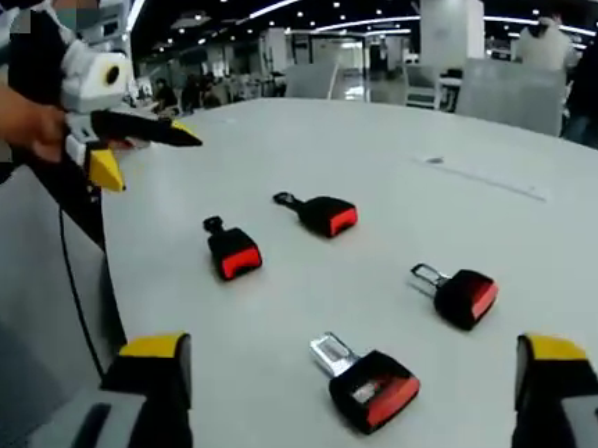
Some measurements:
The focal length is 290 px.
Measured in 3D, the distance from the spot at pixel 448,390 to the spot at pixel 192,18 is 279 inches.
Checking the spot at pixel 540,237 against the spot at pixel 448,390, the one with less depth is the spot at pixel 448,390.
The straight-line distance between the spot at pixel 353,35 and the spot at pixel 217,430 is 279 inches.
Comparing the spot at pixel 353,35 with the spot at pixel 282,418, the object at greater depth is the spot at pixel 353,35.
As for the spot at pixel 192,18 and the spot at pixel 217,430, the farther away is the spot at pixel 192,18.
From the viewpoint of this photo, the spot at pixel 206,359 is 9 inches away.
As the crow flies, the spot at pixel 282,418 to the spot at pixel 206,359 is 3 inches.
